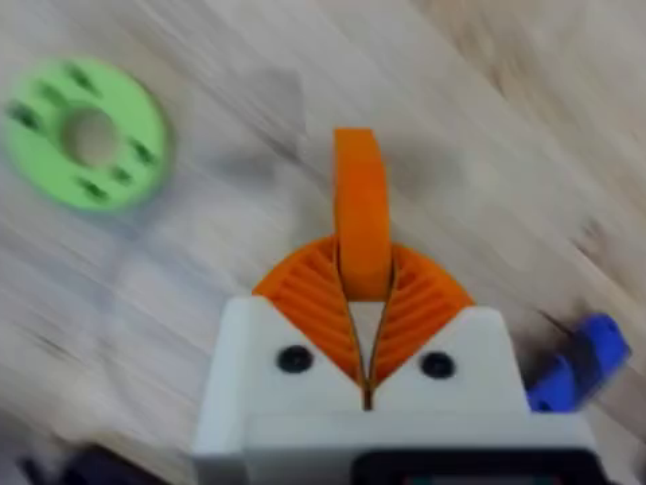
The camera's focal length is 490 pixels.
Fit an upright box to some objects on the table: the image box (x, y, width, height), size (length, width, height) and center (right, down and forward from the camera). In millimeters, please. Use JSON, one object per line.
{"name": "blue plastic part", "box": [528, 314, 102, 98], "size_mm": [93, 38, 42], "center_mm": [198, 97, 390]}

